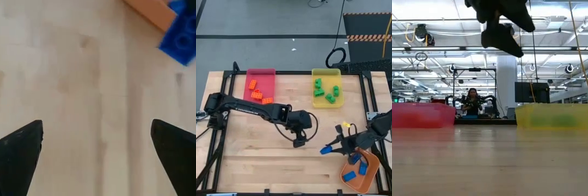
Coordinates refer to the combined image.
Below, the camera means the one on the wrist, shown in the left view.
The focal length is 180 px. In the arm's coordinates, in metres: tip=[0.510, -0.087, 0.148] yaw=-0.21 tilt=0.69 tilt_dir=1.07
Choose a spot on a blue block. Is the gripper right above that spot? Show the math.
Blue block: at (193, 27)
Spot straight below the gripper: (65, 144)
Offset right in the picture ~ 0.079 m
Offset up in the picture ~ 0.082 m
Picture right, in the arm's axes = (cos(yaw), sin(yaw)) = (cos(-0.21), sin(-0.21)) = (0.978, -0.208)
Picture up, in the arm's axes = (-sin(yaw), cos(yaw)) = (0.208, 0.978)
Move = offset right * picture right + offset up * picture up = 0.079 * (0.978, -0.208) + 0.082 * (0.208, 0.978) = (0.094, 0.064) m
Target = tip + move = (0.510, -0.087) + (0.094, 0.064) = (0.604, -0.023) m
Length of the move = sqrt(0.094**2 + 0.064**2) = 0.114 m
Lined up (within 0.02 m)? 0.114 >= 0.02, so no
